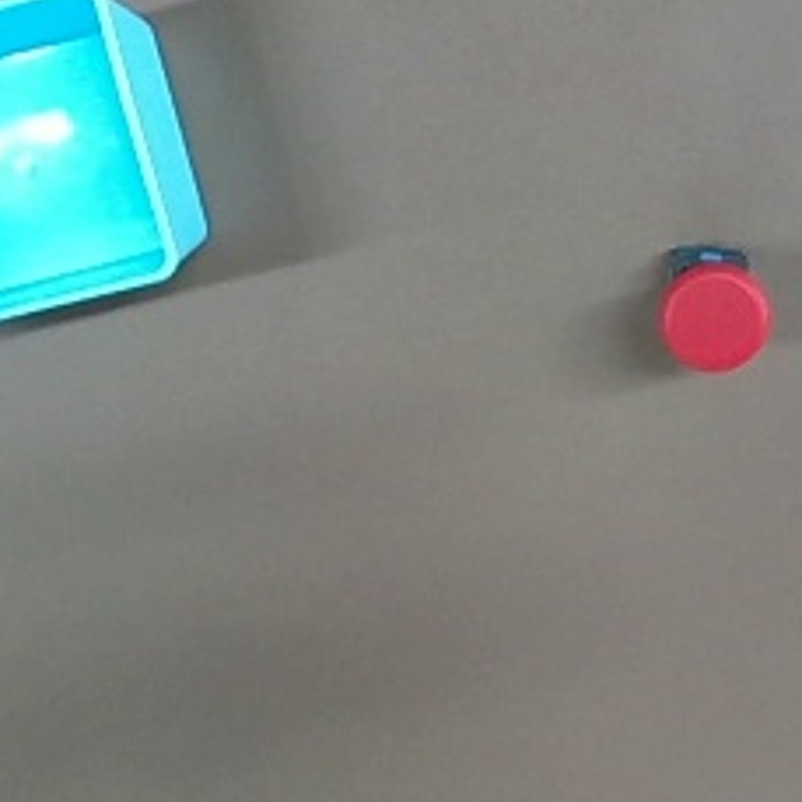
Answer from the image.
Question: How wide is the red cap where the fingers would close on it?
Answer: Approximately 1.5 inches.

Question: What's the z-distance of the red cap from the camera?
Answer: I'd estimate 18.8 inches.

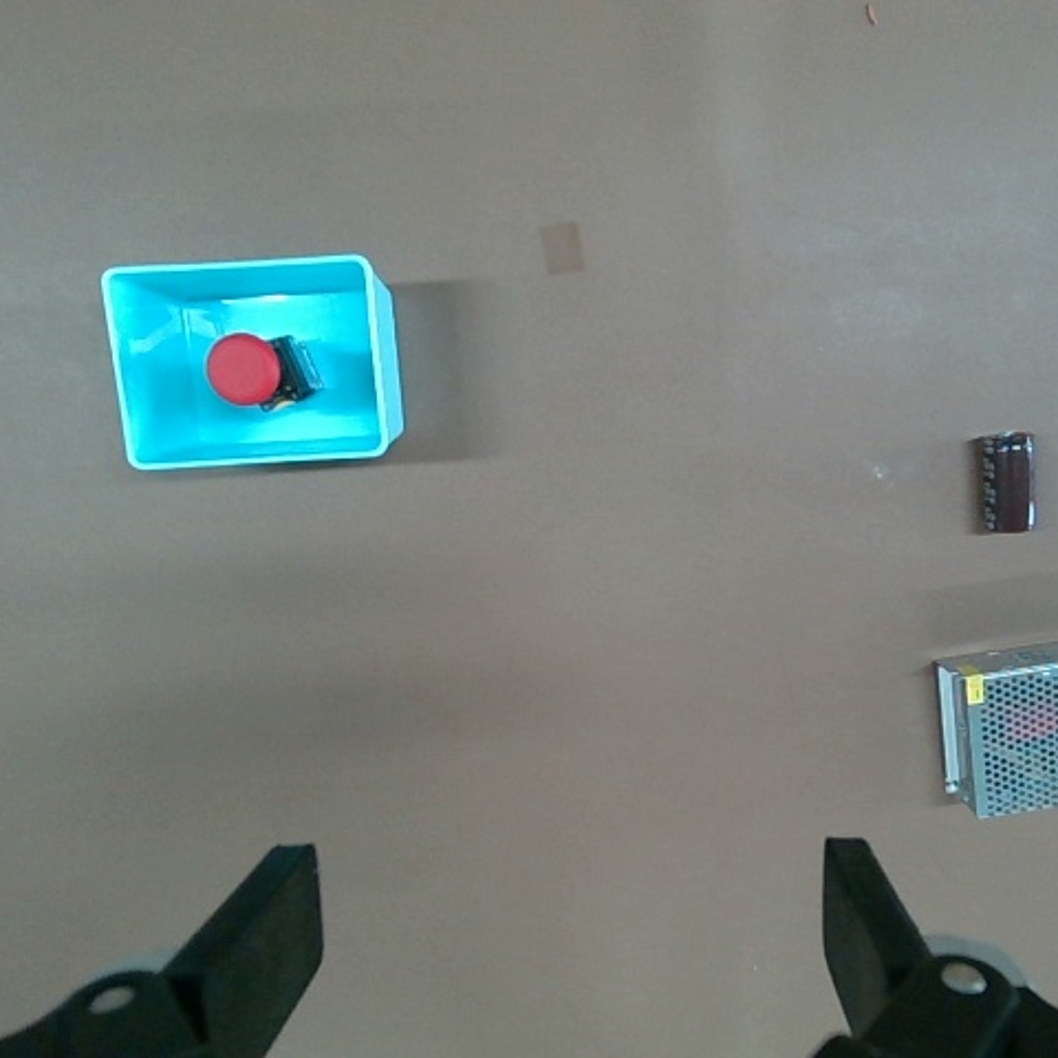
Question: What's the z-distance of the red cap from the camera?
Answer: I'd estimate 18.0 inches.

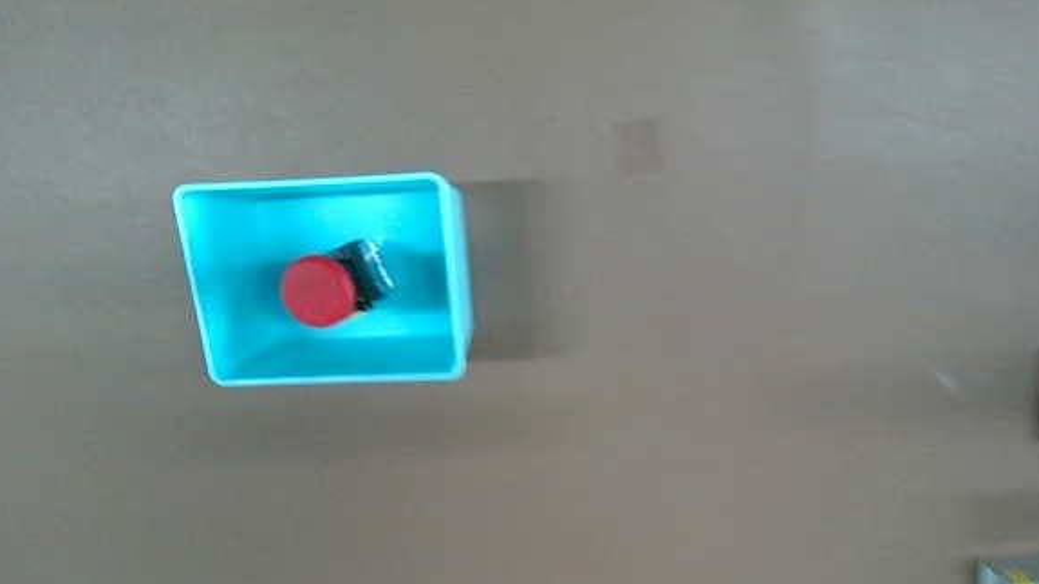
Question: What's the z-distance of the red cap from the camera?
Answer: I'd estimate 14.4 inches.

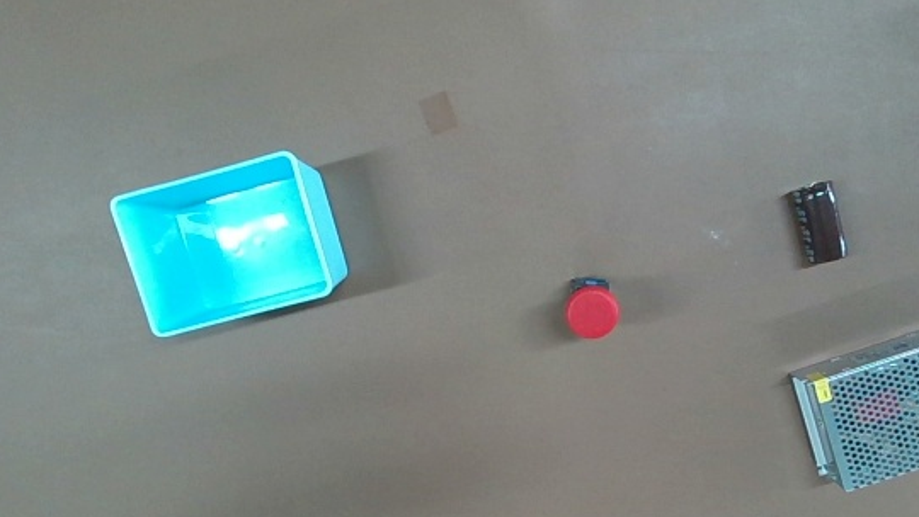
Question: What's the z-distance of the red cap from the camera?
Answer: I'd estimate 18.9 inches.

